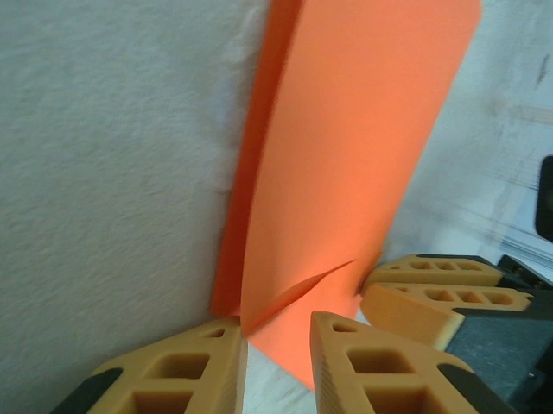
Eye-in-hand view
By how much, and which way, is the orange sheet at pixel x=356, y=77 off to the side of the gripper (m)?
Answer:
0.022 m right
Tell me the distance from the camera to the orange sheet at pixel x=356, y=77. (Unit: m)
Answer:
0.094 m
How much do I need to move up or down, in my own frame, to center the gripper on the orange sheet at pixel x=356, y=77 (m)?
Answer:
0.063 m up
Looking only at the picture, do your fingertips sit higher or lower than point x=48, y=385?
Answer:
higher
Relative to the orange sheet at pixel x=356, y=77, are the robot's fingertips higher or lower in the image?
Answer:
lower
